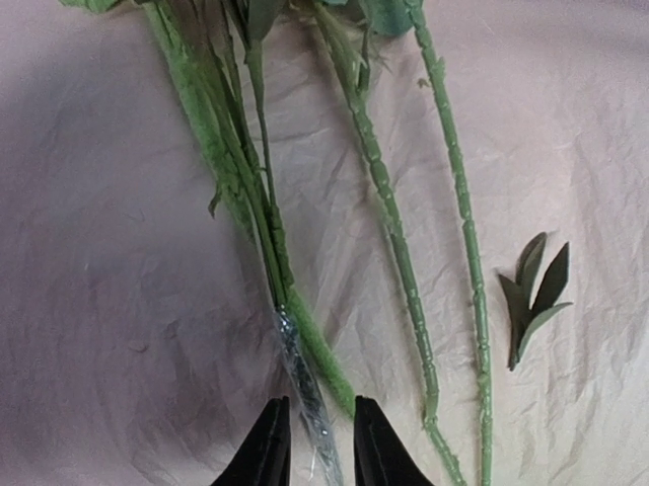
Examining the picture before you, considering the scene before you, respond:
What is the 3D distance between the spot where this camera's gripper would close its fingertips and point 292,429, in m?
0.029

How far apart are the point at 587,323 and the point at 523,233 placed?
2.20 inches

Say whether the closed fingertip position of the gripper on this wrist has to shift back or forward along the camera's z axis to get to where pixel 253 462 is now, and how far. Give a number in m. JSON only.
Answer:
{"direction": "back", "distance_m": 0.032}

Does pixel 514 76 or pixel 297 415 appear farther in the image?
pixel 514 76

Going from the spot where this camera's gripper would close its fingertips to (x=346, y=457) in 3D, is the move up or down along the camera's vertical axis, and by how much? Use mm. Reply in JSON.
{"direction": "down", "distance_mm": 34}

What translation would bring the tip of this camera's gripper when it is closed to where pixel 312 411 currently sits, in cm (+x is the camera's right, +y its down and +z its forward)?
(-0.4, 1.1, 2.2)

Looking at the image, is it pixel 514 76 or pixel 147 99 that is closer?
pixel 147 99

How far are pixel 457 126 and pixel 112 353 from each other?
160 millimetres

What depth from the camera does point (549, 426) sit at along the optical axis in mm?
127

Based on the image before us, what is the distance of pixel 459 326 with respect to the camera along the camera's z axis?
12.5 cm

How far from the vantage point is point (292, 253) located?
0.119 metres

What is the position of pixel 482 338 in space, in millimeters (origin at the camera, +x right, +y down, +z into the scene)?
(65, 41, 126)

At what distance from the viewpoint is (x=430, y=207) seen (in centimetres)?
12.6

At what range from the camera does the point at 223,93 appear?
11.1 centimetres

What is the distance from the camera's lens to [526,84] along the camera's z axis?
13.5 cm

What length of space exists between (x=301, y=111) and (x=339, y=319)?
7.7cm

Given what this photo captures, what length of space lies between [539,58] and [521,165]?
0.065 meters

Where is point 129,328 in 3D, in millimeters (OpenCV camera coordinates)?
(-69, 32, 108)

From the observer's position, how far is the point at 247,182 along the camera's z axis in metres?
0.114

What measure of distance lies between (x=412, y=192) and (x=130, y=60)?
0.415 ft

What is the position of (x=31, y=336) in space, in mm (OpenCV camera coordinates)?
(-113, 38, 98)

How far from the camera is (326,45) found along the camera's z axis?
0.406 ft

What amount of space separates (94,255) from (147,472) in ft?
0.279

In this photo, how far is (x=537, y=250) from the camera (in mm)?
129

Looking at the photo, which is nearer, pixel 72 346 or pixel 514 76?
pixel 72 346
